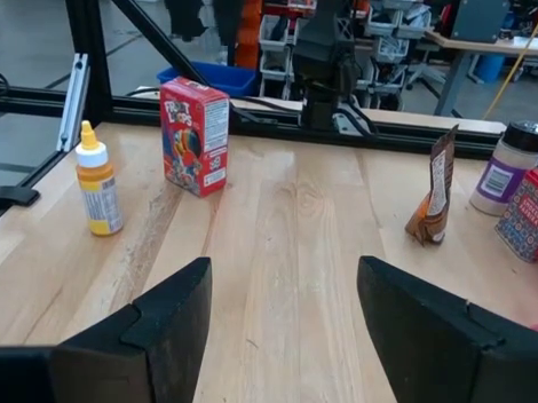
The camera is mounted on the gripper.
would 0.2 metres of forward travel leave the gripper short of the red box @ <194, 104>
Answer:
yes
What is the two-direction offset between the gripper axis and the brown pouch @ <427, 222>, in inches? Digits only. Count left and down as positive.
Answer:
(-7.0, 3.7)
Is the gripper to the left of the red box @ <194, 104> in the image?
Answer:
no
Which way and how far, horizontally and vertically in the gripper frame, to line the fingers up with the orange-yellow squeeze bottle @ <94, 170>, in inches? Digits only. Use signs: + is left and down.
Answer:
(6.1, 1.2)
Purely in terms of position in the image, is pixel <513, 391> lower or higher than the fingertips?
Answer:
lower
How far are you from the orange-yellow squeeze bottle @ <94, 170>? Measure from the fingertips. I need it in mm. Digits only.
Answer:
286
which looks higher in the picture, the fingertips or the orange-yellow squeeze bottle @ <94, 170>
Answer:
the orange-yellow squeeze bottle @ <94, 170>
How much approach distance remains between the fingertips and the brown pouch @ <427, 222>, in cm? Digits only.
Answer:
26.5
